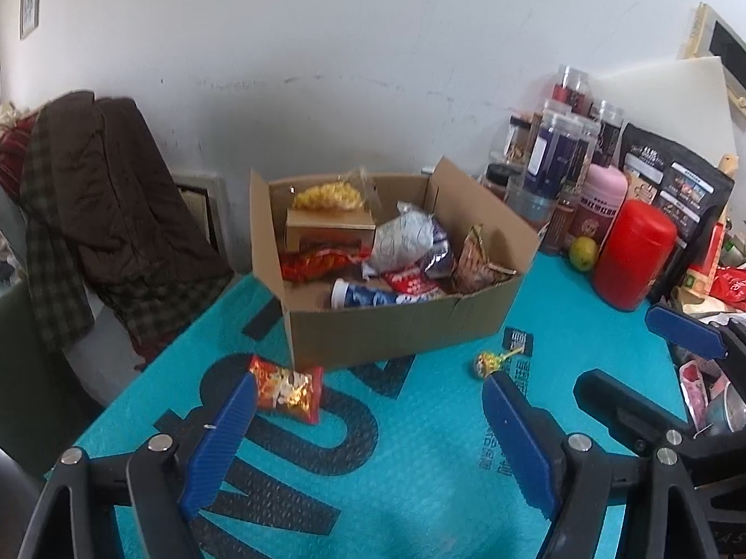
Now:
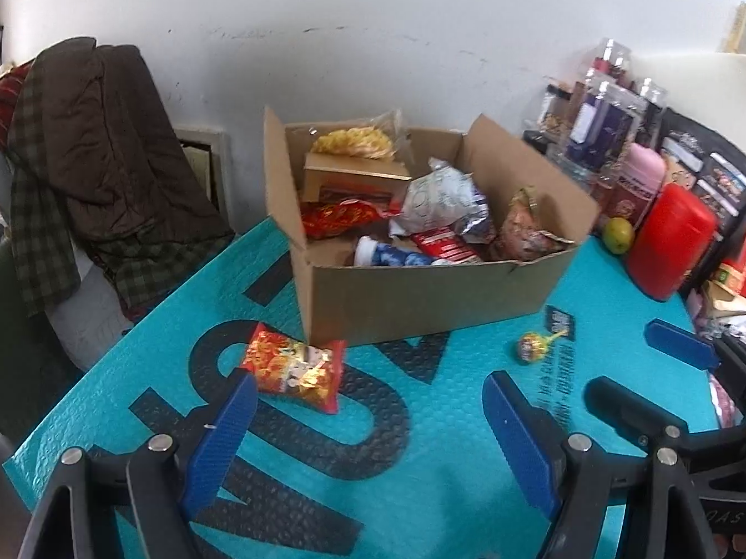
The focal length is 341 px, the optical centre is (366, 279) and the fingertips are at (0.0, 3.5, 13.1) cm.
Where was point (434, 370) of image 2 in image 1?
[399, 388]
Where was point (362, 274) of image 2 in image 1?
[333, 315]
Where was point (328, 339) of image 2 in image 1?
[309, 365]
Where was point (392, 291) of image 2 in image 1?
[360, 326]
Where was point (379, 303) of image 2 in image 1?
[350, 335]
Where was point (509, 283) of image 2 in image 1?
[462, 312]
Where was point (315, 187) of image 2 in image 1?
[295, 239]
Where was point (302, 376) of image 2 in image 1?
[288, 395]
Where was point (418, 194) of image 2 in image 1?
[385, 238]
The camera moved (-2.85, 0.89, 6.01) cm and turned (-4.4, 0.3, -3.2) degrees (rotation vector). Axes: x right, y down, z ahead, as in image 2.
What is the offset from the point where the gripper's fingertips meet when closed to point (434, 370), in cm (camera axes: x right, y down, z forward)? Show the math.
Same point in image 1: (399, 388)
Lens distortion: small
Without the rotation = (399, 388) rotated by (4.4, -0.3, 3.2) degrees = (391, 361)
Shift in x = 391 - 434 = -43 px
Pixels from centre = 391 - 366 = 25 px
Depth = (focal length * move right - pixels from centre * move ahead) / shift = (341 * (-2.85) - 25 * 6.01) / (-43) = (-971.85 - 150.25) / (-43) = -1122.1 / (-43) = 26.1 cm
Right of the camera ≈ 5.4 cm
Down from the camera ≈ 7.1 cm
From the fingertips = (right, down, depth) - fingertips = (5.4, 7.1, 26.1) - (0.0, 3.5, 13.1) = (5.4, 3.6, 13.0) cm
Would closing now pinch that exact spot? no
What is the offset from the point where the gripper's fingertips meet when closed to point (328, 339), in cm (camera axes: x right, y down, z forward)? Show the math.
Same point in image 1: (309, 365)
Lens distortion: small
Without the rotation = (309, 365) rotated by (4.4, -0.3, 3.2) degrees = (304, 334)
Shift in x = 304 - 328 = -24 px
Pixels from centre = 304 - 366 = -62 px
Depth = (focal length * move right - pixels from centre * move ahead) / shift = (341 * (-2.85) - (-62) * 6.01) / (-24) = (-971.85 - (-372.62)) / (-24) = -599.23 / (-24) = 25.0 cm
Right of the camera = (x - centre x) * depth / focal length = (328 - 366) * 25.0 / 341 = -2.8 cm
Down from the camera = (y - centre y) * depth / focal length = (339 - 279) * 25.0 / 341 = 4.4 cm
From the fingertips = (right, down, depth) - fingertips = (-2.8, 4.4, 25.0) - (0.0, 3.5, 13.1) = (-2.8, 0.9, 11.9) cm
Would closing now pinch that exact spot? no
